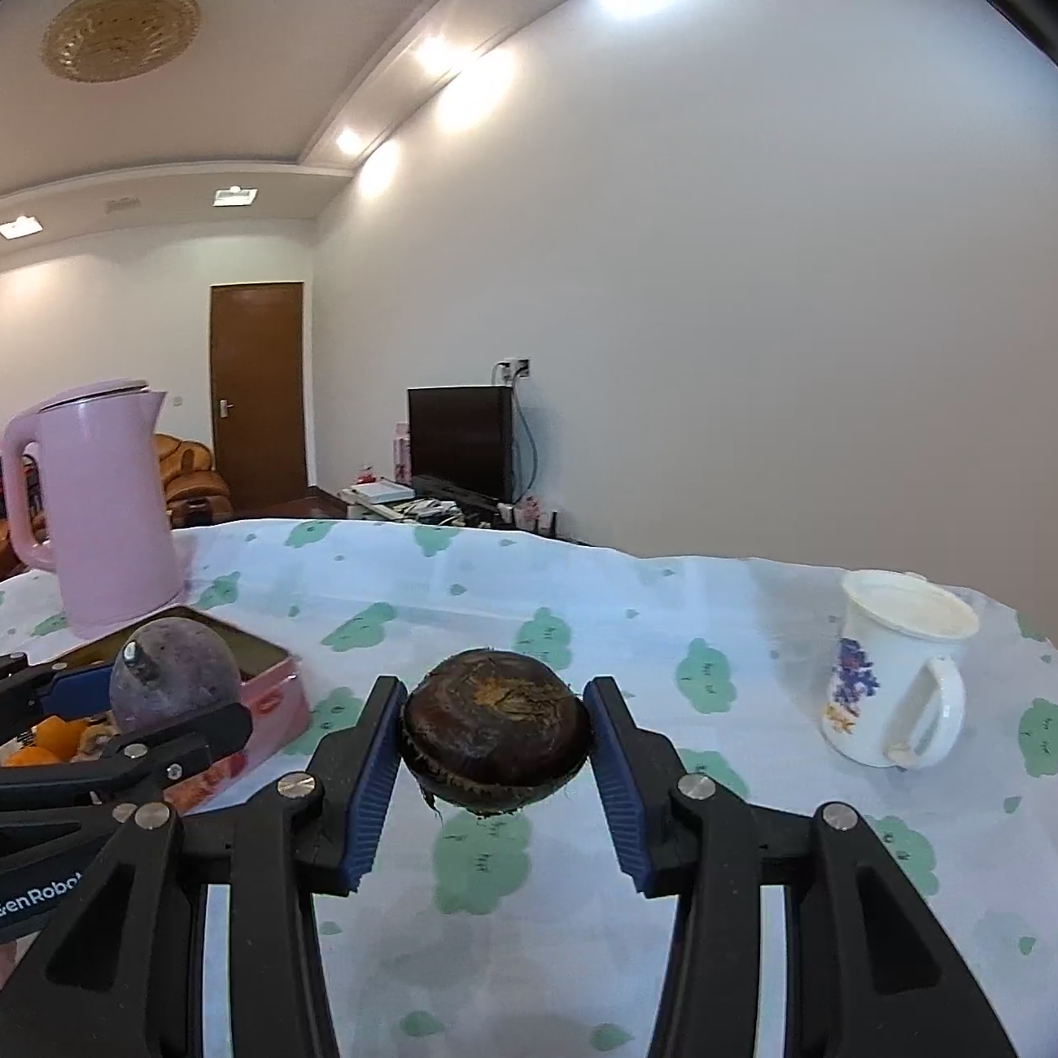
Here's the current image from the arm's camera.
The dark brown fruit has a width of 0.039 m.
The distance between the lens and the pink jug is 0.347 m.
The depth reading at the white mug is 0.197 m.
